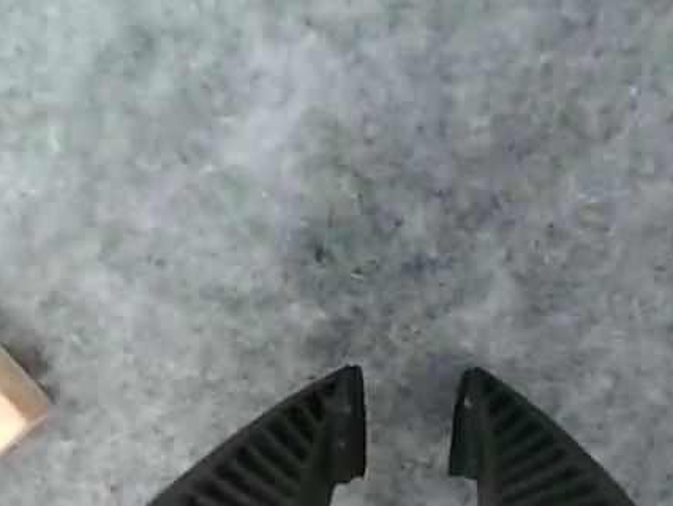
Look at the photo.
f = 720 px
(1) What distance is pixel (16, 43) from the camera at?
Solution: It's 13.0 cm away.
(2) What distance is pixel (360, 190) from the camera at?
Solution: Maybe 12.6 cm.
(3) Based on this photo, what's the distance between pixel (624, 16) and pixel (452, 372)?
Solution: They're about 6.8 cm apart.
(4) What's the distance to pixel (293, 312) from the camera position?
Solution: Approximately 13.0 cm.
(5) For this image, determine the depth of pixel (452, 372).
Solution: Somewhere near 12.8 cm.
